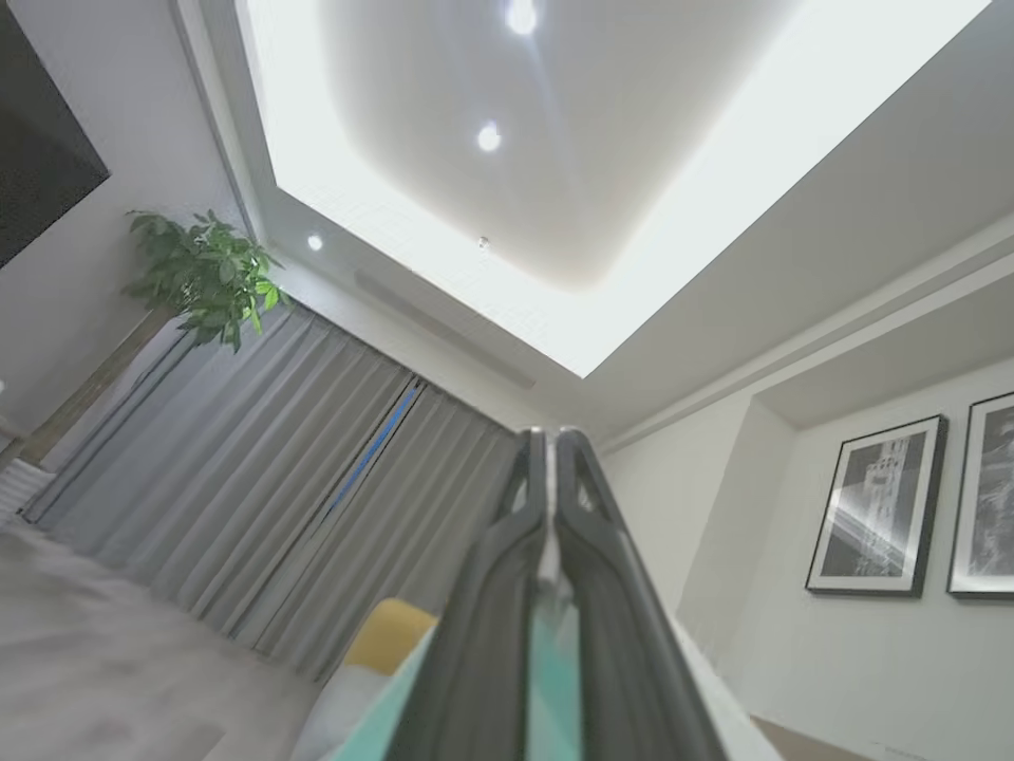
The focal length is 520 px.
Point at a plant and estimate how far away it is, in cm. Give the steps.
Location: (202, 281)
Edge pixels: (170, 309), (233, 227)
Span in pixels = √((233 − 170)² + (309 − 227)²) = 103 px
Real span ≈ 57.3 cm
Depth = focal length × real span ÷ span in pixels = 520 × 57.3 ÷ 103 = 289.3 cm
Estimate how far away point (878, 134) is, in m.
1.530
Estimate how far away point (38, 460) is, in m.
2.448
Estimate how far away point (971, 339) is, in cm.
161.1
